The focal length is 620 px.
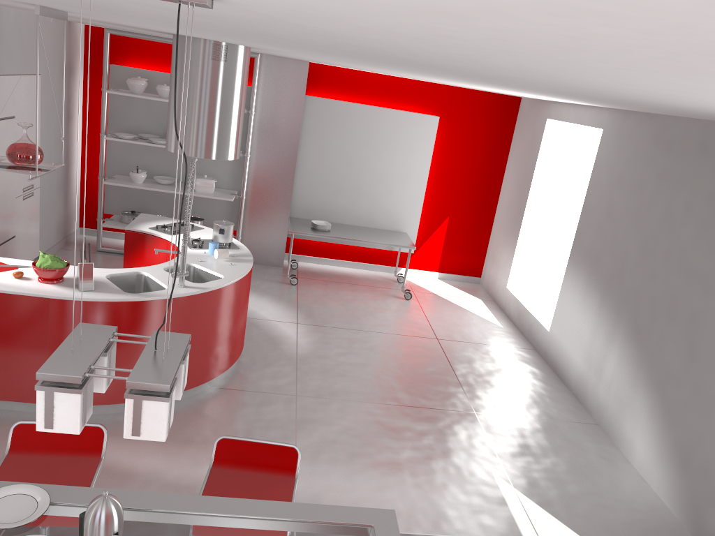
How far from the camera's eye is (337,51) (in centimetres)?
318

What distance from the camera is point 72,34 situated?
23.1 feet

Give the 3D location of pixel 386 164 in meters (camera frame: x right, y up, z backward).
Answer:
(0.37, 1.32, -7.90)

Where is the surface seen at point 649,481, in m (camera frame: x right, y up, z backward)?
(2.15, -1.57, -4.56)

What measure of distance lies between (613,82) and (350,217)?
6144mm

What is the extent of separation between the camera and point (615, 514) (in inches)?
163

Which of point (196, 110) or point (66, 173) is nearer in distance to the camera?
point (196, 110)

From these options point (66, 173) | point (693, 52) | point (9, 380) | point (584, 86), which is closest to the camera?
point (693, 52)

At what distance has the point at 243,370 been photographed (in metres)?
5.26

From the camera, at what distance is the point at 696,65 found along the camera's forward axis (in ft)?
3.66

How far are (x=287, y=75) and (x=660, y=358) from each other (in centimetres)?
513

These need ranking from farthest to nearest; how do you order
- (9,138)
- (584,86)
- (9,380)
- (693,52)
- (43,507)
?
(9,138) > (9,380) > (584,86) > (43,507) > (693,52)

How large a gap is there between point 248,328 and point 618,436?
11.3 feet

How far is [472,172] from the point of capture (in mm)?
8339

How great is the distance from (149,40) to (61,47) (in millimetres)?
1087

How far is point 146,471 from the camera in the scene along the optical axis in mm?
3810

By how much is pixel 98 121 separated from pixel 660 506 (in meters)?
7.24

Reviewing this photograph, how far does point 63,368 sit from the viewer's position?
146 cm

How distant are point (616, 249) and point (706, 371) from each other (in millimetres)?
1531

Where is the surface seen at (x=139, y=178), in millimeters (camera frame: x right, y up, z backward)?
(-2551, 1049, -7238)

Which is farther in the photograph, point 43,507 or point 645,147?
point 645,147

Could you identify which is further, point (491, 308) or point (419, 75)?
point (491, 308)

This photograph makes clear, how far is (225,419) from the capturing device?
4492mm
